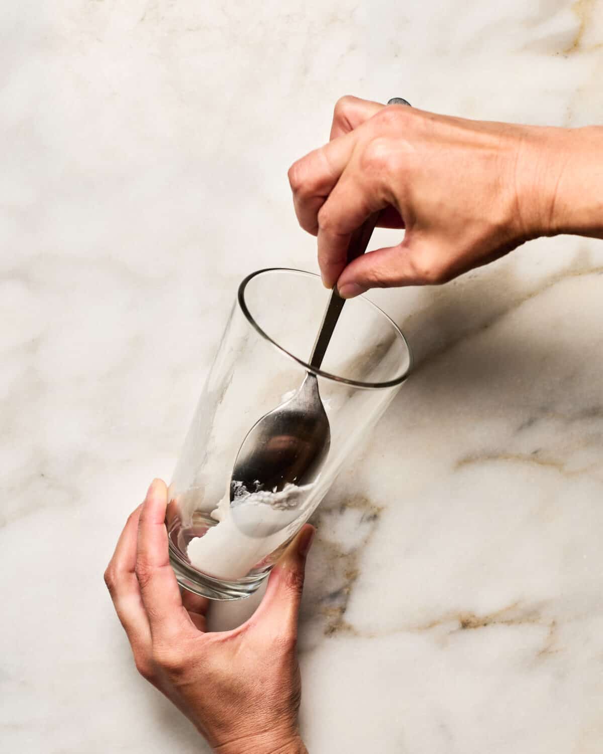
Operator: Please determine how far apart the metal spoon near <302, 414> and the spoon handle near <334, 298> are.
Robot: 48 mm
Operator: Find the distance between the glass rim near <304, 363> and the camera.
Robot: 371 mm
Operator: Distance of the spoon handle near <334, 298> from the lens?
Robot: 417 mm
Operator: Compare the depth of the metal spoon near <302, 414> and point <448, 534>; which is closer to the camera?
Robot: the metal spoon near <302, 414>
